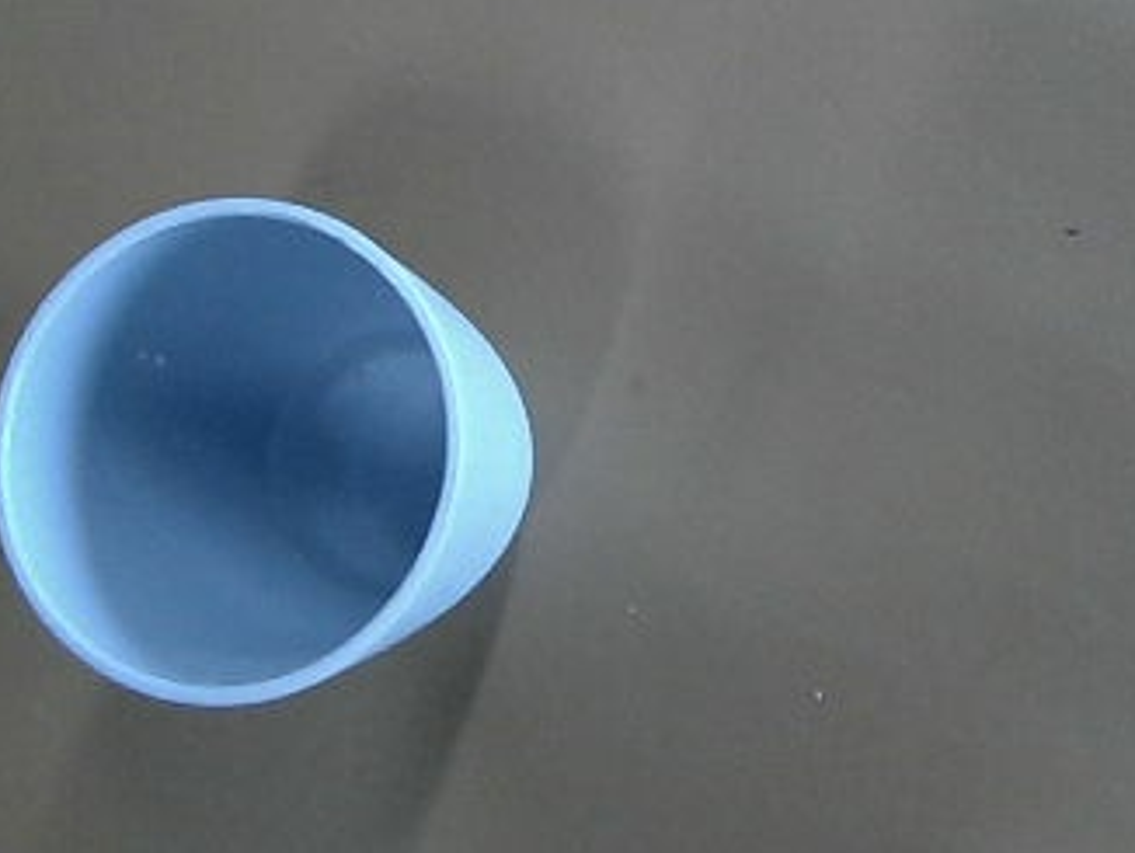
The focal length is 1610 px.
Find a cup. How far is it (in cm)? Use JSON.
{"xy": [269, 450], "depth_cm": 34.4}
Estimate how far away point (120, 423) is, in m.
0.291
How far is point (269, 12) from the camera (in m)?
0.372
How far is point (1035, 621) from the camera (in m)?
0.330
